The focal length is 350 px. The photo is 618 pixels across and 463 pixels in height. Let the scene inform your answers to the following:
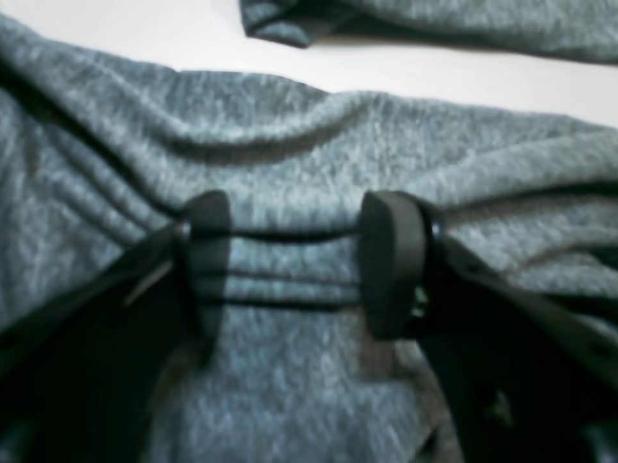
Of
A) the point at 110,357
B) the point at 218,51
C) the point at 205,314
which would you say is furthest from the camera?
the point at 218,51

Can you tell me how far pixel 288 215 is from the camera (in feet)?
0.377

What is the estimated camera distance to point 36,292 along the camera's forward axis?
0.100 metres

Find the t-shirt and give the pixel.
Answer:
(292, 141)

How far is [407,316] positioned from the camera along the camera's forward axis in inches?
3.56

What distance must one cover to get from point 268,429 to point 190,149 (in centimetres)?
9.3

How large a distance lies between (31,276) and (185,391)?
0.188 feet

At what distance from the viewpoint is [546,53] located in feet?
0.574

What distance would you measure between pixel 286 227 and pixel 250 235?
1.2cm

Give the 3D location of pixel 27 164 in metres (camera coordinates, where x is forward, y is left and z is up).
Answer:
(0.114, 0.095, 0.023)

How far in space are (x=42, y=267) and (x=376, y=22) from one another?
16.8 cm

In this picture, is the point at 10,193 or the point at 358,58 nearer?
the point at 10,193

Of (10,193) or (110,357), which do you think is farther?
(10,193)

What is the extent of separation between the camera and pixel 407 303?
0.088m

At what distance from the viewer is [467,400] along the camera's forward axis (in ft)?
0.252

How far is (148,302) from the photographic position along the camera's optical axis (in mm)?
72

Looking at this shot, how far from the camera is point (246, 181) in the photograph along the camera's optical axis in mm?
122

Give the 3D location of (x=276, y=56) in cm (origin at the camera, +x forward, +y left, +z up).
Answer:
(15.2, 1.4, 7.6)
